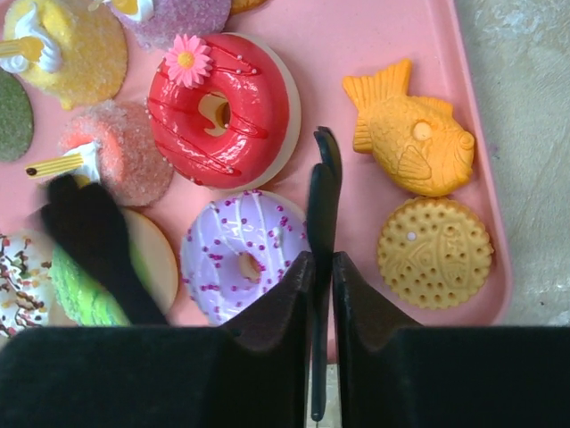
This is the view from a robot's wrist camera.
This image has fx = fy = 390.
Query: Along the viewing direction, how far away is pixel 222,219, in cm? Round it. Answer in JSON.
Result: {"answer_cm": 17}
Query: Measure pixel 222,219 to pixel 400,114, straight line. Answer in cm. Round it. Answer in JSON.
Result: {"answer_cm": 8}
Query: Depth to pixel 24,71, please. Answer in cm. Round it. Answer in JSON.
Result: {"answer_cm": 20}
